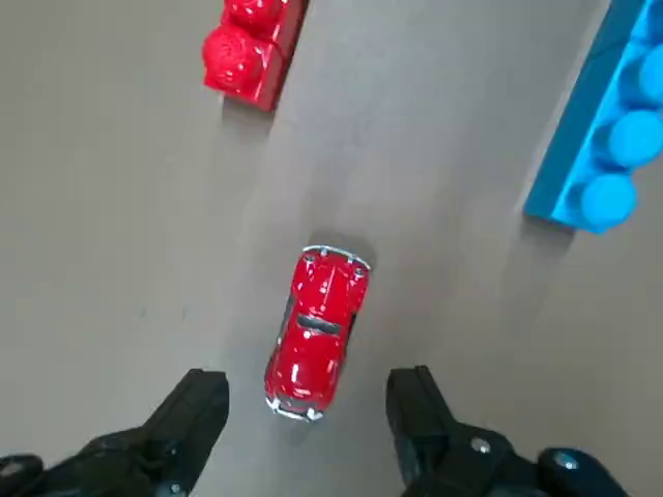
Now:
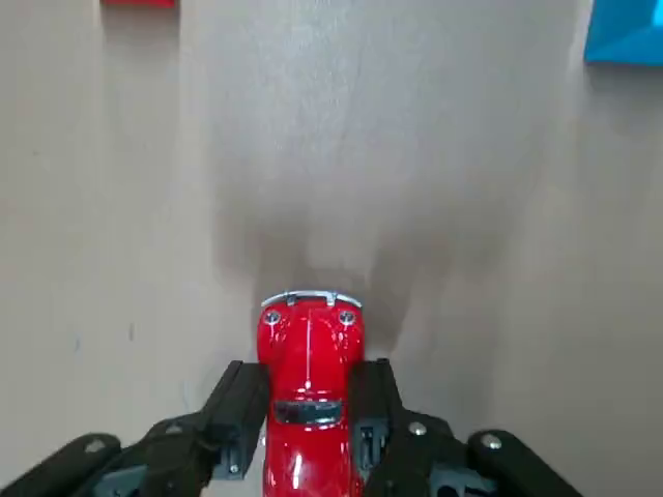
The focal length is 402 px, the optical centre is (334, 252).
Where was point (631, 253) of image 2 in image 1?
[526, 336]
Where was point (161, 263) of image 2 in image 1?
[219, 271]
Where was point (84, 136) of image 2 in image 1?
[190, 176]
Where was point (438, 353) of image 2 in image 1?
[388, 373]
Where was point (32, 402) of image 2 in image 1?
[102, 343]
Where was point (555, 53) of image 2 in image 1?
[505, 202]
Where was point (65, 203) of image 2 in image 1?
[165, 216]
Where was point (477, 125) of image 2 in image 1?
[447, 234]
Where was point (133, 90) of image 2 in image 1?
[231, 156]
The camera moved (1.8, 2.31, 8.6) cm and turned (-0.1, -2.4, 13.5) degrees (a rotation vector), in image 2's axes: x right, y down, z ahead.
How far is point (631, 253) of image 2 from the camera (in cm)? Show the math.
In image 1: (526, 336)
Lens distortion: small
Corrected for the turn = (526, 336) rotated by (0.1, 2.4, -13.5) degrees = (562, 287)
Parallax in x = 562 - 631 = -69 px
Pixels from centre = 562 - 334 = 228 px
Depth = (focal length · move right - pixels from centre · move ahead) / parallax = (402 · 1.8 - 228 · 8.6) / (-69) = (723.6 - 1960.8) / (-69) = -1237.2 / (-69) = 17.9 cm
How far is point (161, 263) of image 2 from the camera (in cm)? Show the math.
In image 1: (219, 271)
Lens distortion: small
Corrected for the turn = (219, 271) rotated by (0.1, 2.4, -13.5) degrees = (244, 294)
Parallax in x = 244 - 161 = 83 px
Pixels from centre = 244 - 334 = -90 px
Depth = (focal length · move right - pixels from centre · move ahead) / parallax = (402 · 1.8 - (-90) · 8.6) / 83 = (723.6 - (-774)) / 83 = 1497.6 / 83 = 18.0 cm
